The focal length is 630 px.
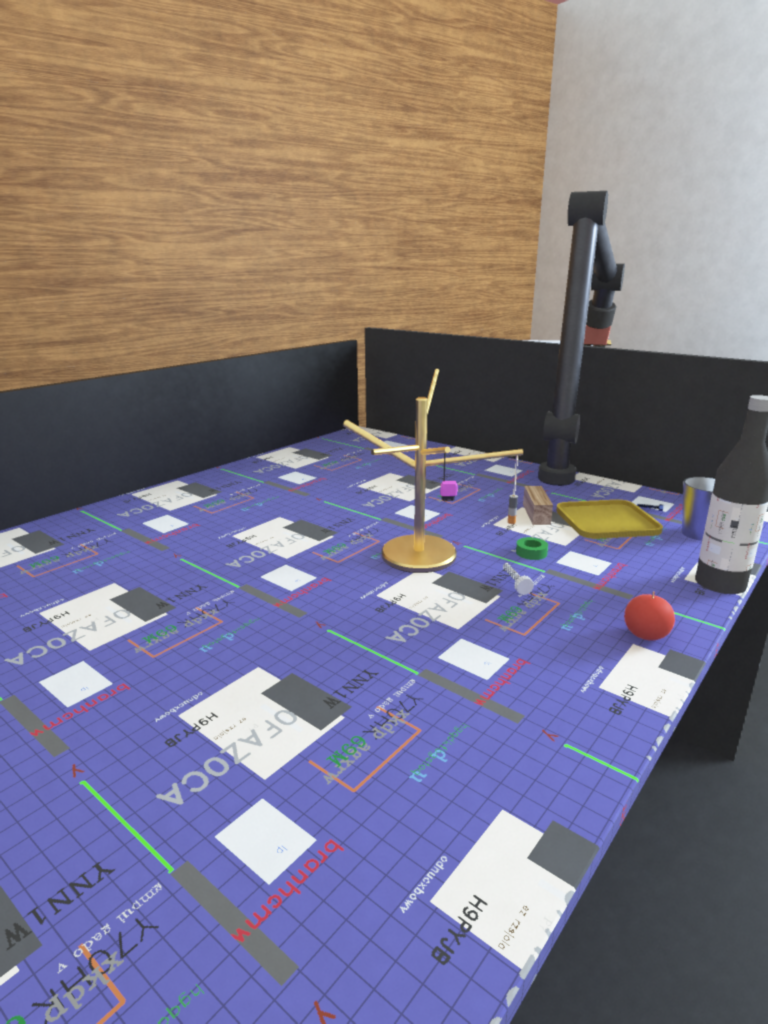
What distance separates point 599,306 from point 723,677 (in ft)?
3.164

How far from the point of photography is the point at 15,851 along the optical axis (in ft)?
1.846

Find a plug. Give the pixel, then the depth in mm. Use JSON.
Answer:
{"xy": [448, 490], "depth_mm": 970}

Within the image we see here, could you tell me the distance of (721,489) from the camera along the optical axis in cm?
94.6

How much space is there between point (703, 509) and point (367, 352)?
1.124m

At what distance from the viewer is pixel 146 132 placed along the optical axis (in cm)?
264.1

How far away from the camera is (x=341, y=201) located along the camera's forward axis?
322.8 centimetres

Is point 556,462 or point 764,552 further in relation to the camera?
point 556,462

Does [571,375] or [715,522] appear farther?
[571,375]

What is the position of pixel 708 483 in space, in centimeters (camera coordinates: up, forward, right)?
(5.4, 118.9, 61.3)

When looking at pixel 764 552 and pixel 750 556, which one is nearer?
pixel 750 556

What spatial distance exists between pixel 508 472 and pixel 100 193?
220.6 cm

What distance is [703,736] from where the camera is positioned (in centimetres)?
160.3

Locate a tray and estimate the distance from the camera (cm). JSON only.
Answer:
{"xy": [608, 519], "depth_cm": 125.3}

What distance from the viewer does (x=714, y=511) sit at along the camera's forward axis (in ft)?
3.162

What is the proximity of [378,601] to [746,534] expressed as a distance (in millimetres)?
562

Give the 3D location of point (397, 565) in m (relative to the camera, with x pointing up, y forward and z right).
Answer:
(-0.090, 1.056, 0.023)

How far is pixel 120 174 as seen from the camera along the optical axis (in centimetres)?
263.4

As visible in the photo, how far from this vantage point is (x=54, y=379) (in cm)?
272.9
